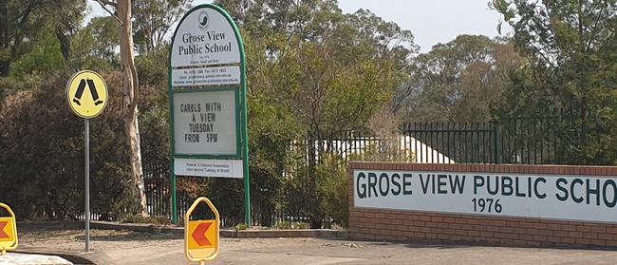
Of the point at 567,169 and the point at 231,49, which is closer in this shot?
the point at 567,169

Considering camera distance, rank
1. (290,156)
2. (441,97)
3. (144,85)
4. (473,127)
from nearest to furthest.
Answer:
1. (473,127)
2. (290,156)
3. (144,85)
4. (441,97)

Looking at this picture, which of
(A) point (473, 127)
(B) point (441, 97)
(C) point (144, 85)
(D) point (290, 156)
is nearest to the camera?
(A) point (473, 127)

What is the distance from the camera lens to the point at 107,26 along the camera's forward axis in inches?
2243

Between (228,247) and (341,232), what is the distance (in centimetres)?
199

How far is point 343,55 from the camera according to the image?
29109 millimetres

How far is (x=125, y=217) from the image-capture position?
679 inches

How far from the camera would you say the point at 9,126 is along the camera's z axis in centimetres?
1855

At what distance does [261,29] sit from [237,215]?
3967cm

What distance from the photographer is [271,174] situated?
16.7 m

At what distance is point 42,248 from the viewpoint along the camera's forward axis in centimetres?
1430

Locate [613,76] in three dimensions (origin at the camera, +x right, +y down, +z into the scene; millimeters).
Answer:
(6492, -1191, 18641)

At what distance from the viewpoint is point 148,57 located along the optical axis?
30344mm

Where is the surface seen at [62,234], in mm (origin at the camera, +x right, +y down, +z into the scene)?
(-4683, 1931, 16656)

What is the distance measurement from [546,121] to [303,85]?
537 cm

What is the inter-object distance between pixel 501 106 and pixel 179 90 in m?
8.74

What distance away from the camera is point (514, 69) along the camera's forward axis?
2306 cm

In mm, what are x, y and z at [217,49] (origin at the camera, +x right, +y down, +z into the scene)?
(-1607, -1464, 15531)

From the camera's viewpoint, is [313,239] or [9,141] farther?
[9,141]

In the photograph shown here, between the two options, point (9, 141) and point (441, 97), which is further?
point (441, 97)

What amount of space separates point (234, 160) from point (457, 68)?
5211cm

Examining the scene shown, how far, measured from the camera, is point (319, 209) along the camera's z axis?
16.7 m

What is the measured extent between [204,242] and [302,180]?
6.94 metres
